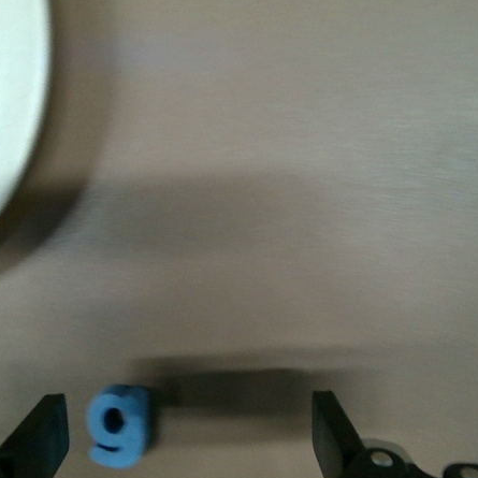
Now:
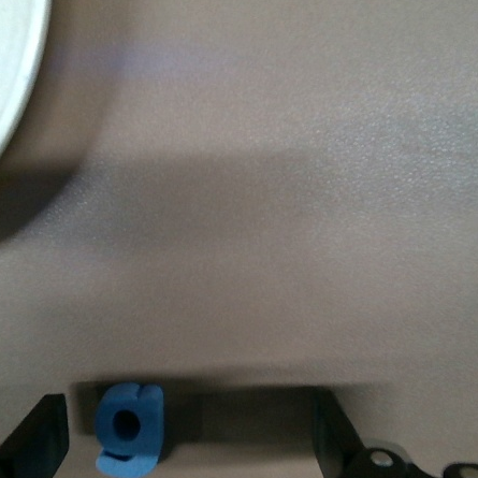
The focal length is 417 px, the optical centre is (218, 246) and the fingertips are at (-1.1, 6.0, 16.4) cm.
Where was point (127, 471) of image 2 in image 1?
[116, 460]
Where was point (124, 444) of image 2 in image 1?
[113, 437]
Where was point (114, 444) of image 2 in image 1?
[104, 437]
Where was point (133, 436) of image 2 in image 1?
[120, 431]
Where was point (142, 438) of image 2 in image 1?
[128, 433]
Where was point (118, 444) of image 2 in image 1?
[108, 437]
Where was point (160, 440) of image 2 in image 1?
[144, 435]
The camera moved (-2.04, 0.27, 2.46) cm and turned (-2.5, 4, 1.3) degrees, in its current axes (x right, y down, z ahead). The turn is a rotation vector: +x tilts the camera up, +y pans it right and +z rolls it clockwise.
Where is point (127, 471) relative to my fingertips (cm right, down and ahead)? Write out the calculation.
Match in image 1: (116, 460)
Lens distortion: small
Corrected for the turn = (116, 460) rotated by (2.5, -4, -1.3) degrees = (92, 444)
Disparity in x = 92 - 127 = -35 px
Pixels from centre = 92 - 218 = -126 px
Depth = (focal length * move right - pixels from centre * move ahead) / disparity = (417 * (-2.04) - (-126) * 2.46) / (-35) = (-850.68 - (-309.96)) / (-35) = -540.72 / (-35) = 15.4 cm
Right of the camera = (x - centre x) * depth / focal length = (127 - 218) * 15.4 / 417 = -3.4 cm
Down from the camera = (y - centre y) * depth / focal length = (471 - 246) * 15.4 / 417 = 8.3 cm
Offset = (right, down, depth) - fingertips = (-3.4, 8.3, 15.4) - (-1.1, 6.0, 16.4) = (-2.3, 2.3, -1.0) cm
Between the fingers? no
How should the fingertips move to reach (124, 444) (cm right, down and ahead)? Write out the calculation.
Match in image 1: (113, 437)
Lens distortion: small
Corrected for the turn = (113, 437) rotated by (2.5, -4, -1.3) degrees = (88, 422)
Disparity in x = 88 - 124 = -36 px
Pixels from centre = 88 - 218 = -130 px
Depth = (focal length * move right - pixels from centre * move ahead) / disparity = (417 * (-2.04) - (-130) * 2.46) / (-36) = (-850.68 - (-319.8)) / (-36) = -530.88 / (-36) = 14.7 cm
Right of the camera = (x - centre x) * depth / focal length = (124 - 218) * 14.7 / 417 = -3.3 cm
Down from the camera = (y - centre y) * depth / focal length = (444 - 246) * 14.7 / 417 = 7.0 cm
Offset = (right, down, depth) - fingertips = (-3.3, 7.0, 14.7) - (-1.1, 6.0, 16.4) = (-2.2, 1.0, -1.7) cm
Between the fingers? maybe
